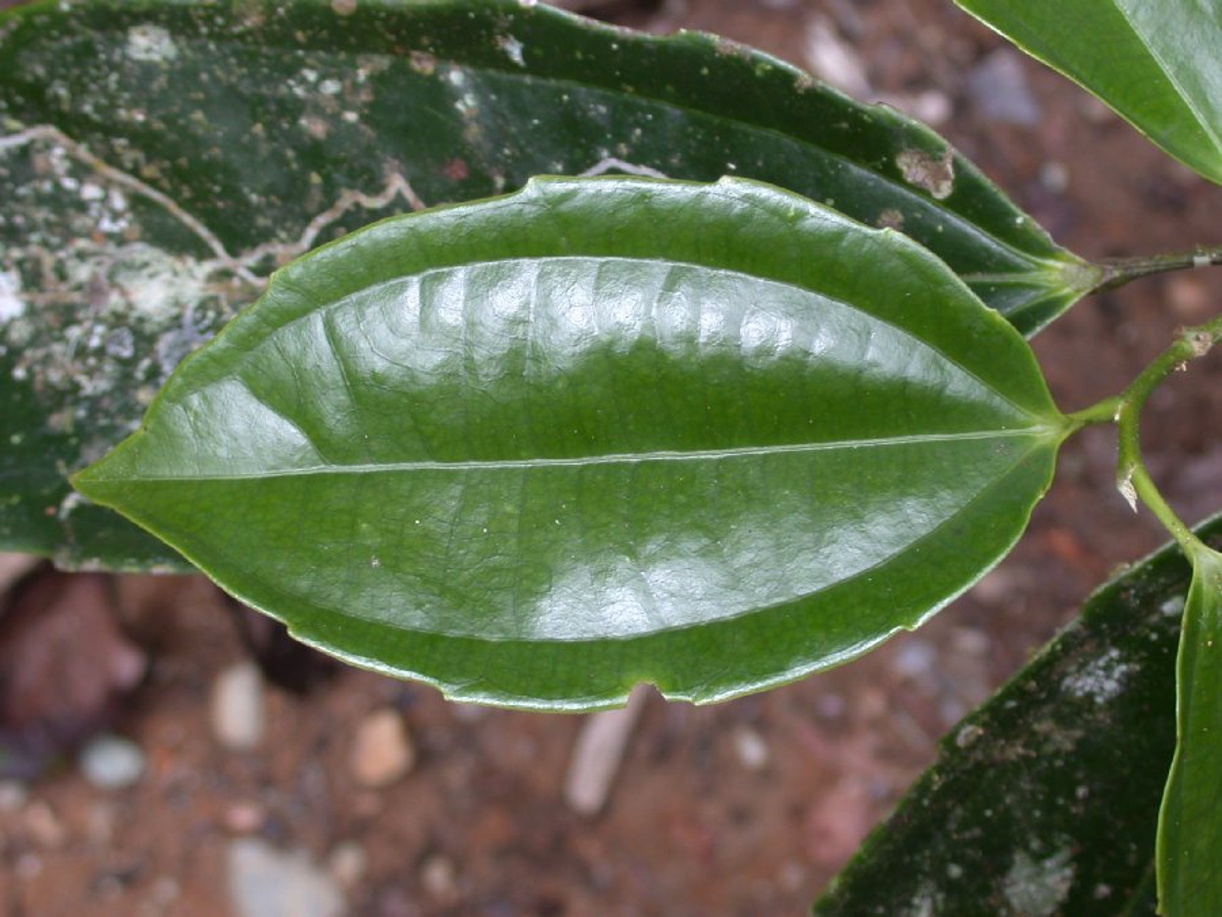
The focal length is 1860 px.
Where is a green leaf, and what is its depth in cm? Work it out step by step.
Location: (599, 443)
Edge pixels: (76, 484), (1061, 423)
Apparent size = √((1061 − 76)² + (484 − 423)²) = 987 px
Physical size ≈ 10.0 cm
Depth = focal length × physical size ÷ apparent size = 1860 × 10.0 ÷ 987 = 18.8 cm
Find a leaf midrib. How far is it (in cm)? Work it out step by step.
Location: (604, 461)
Edge pixels: (82, 481), (1052, 434)
Apparent size = √((1052 − 82)² + (481 − 434)²) = 971 px
Physical size ≈ 10.0 cm
Depth = focal length × physical size ÷ apparent size = 1860 × 10.0 ÷ 971 = 19.2 cm
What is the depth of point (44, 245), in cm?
22.9
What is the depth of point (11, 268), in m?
0.23
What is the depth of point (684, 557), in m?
0.19
